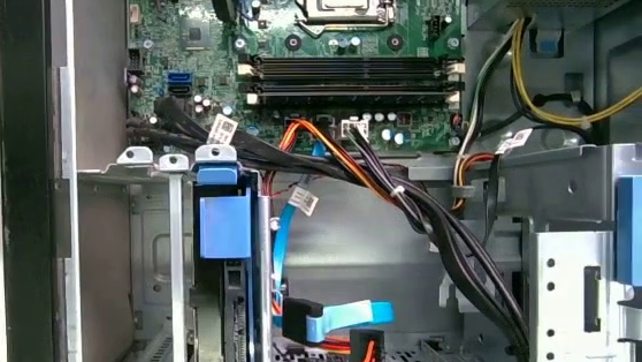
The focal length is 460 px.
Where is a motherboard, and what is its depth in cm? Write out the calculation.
Position in the image: (323, 27)
Edge pixels: (128, 41), (460, 41)
Apparent size = 460 - 128 = 332 px
Physical size ~ 24.3 cm
Depth = focal length * physical size / apparent size = 460 * 24.3 / 332 = 33.7 cm
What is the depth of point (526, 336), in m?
0.222
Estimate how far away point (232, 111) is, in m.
0.331
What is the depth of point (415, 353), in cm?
34.1
